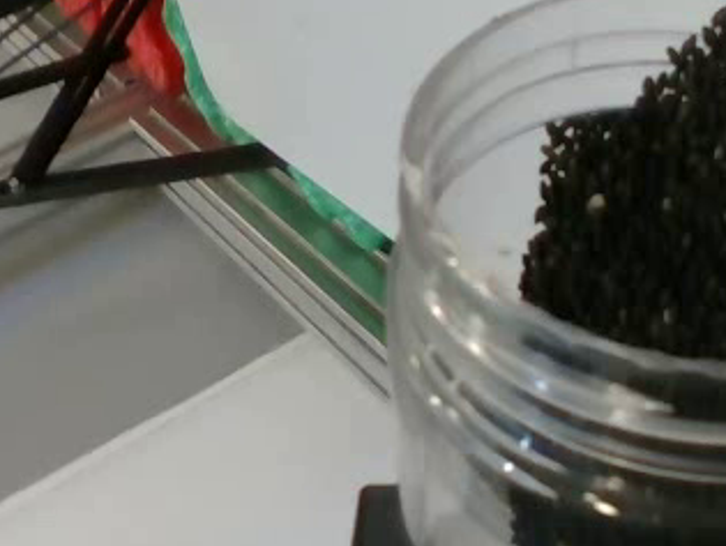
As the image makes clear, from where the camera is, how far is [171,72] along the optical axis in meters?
1.052

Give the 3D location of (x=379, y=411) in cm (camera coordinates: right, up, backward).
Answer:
(1.0, -8.6, -86.5)

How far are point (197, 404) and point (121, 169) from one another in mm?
192

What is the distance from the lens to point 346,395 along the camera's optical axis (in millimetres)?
887

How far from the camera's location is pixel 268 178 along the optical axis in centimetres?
98.4

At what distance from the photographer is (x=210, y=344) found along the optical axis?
958 mm

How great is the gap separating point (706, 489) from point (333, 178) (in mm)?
571

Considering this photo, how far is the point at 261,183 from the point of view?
0.981m

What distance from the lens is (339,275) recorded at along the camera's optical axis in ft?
2.867

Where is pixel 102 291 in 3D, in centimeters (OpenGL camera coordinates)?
(-19.2, -1.4, -102.6)

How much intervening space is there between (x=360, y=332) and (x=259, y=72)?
0.191 m

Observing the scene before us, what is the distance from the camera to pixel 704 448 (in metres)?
0.132

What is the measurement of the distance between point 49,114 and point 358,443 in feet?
0.892

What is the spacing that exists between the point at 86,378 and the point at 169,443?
100 mm

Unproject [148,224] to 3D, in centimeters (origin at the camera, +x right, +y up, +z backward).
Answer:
(-16.7, 3.8, -108.6)

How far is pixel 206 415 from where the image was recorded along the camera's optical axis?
0.900m

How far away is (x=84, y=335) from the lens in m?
0.989
